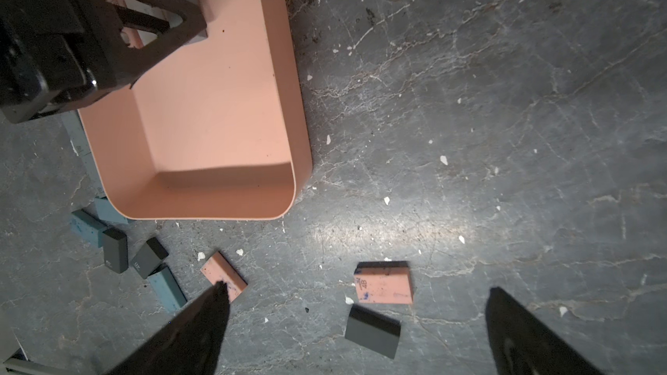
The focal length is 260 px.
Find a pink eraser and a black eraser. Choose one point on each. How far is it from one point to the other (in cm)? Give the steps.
Pink eraser: at (384, 285), depth ≈ 20.7 cm
Black eraser: at (372, 332), depth ≈ 22.1 cm
Difference in the image plane ≈ 4.5 cm
Depth difference = 22.1 − 20.7 = 1.4 cm
Total distance = √(difference in the image plane² + depth difference²) = √(4.5² + 1.4²) = 4.7 cm
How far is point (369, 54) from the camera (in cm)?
18.0
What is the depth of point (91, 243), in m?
0.30
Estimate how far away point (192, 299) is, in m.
0.29
